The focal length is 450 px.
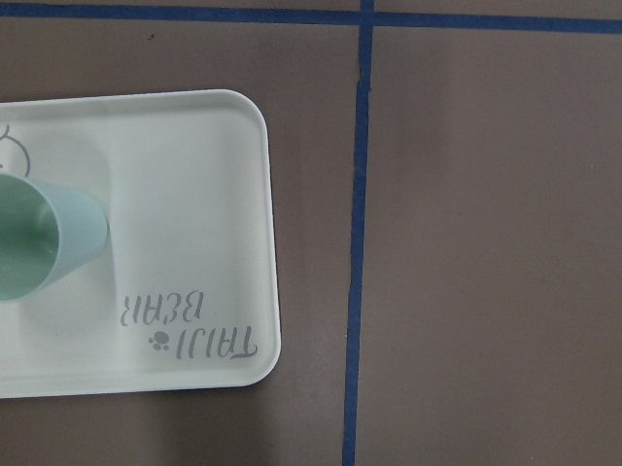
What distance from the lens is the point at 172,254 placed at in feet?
1.130

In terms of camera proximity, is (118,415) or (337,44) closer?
(337,44)

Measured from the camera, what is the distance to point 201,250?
34.4cm

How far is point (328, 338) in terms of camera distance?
351 mm

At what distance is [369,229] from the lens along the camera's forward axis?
1.131 ft

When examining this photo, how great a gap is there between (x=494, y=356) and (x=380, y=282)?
0.108 meters

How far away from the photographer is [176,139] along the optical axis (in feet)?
1.105

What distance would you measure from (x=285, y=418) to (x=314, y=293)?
0.104m

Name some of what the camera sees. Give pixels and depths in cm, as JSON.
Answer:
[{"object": "tray", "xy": [186, 194], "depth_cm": 34.0}, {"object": "cup", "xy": [39, 249], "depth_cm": 33.7}]

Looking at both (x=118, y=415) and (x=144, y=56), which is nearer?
(x=144, y=56)

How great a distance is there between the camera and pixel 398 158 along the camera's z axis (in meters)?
0.340

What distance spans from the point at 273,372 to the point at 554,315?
0.736ft

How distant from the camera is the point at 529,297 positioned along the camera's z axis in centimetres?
35.0

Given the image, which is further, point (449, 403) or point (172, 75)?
point (449, 403)

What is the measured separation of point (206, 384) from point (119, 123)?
8.24 inches

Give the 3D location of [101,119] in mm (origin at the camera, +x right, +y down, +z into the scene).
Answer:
(-157, -84, 336)

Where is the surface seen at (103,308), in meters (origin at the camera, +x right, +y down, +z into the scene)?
(-0.162, 0.060, 0.348)

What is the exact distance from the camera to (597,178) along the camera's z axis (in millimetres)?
342
